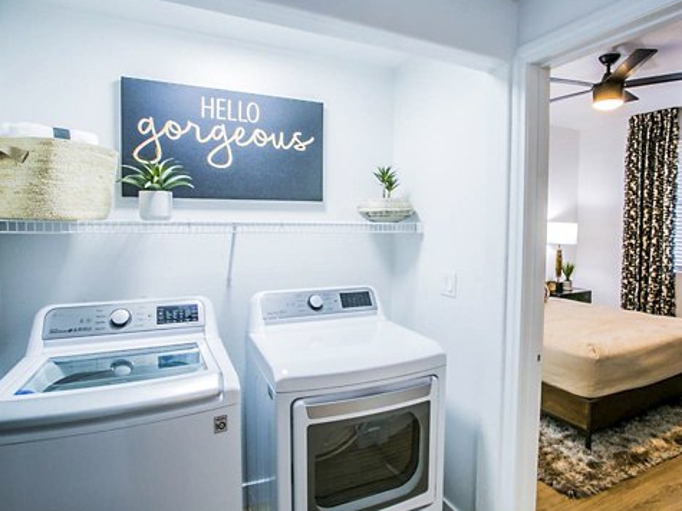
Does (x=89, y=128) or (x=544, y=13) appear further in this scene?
(x=89, y=128)

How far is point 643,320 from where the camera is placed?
328cm

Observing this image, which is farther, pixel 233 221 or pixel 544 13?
pixel 233 221

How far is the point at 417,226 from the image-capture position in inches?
86.3

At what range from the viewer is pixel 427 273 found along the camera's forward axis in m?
2.15

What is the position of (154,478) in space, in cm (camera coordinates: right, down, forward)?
(-50, 60, 122)

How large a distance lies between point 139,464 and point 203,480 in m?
0.18

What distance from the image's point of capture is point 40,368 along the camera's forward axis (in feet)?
4.84

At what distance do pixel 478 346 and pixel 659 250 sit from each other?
3.66 metres

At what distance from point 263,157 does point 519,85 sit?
1.20 m

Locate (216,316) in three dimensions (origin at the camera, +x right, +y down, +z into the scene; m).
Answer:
(-0.57, 0.28, 2.10)

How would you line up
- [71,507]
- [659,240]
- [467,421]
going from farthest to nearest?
[659,240] > [467,421] > [71,507]

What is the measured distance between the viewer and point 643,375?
270 cm

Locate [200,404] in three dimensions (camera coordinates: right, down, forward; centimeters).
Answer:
(-39, 42, 128)

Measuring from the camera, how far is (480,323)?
5.87 feet

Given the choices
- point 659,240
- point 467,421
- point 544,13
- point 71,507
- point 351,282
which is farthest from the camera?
point 659,240

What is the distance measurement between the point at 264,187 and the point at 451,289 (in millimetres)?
1019

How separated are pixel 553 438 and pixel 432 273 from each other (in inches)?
59.8

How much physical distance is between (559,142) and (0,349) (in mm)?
5332

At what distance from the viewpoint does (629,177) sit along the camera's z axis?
4.49 metres

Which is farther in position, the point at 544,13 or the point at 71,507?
the point at 544,13

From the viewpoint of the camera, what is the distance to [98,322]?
1.72 m

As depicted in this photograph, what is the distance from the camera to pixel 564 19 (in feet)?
4.55
